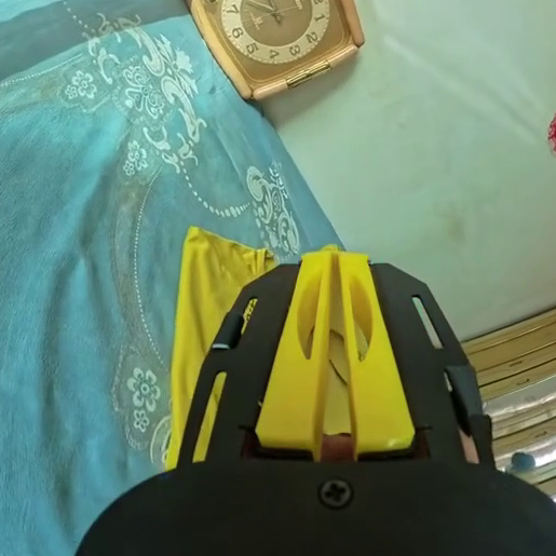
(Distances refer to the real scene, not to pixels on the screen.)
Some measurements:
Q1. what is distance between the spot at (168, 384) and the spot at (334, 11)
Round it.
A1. Approximately 92 centimeters.

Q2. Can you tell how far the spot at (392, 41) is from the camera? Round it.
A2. Approximately 69 centimeters.

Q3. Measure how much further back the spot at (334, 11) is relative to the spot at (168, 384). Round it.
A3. Approximately 30 centimeters.

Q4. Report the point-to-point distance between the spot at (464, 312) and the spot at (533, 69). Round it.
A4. Approximately 149 centimeters.

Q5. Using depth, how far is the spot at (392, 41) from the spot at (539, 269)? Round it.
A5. Approximately 157 centimeters.

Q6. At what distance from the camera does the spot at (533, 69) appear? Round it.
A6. Approximately 63 centimeters.

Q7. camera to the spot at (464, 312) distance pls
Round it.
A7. Approximately 170 centimeters.

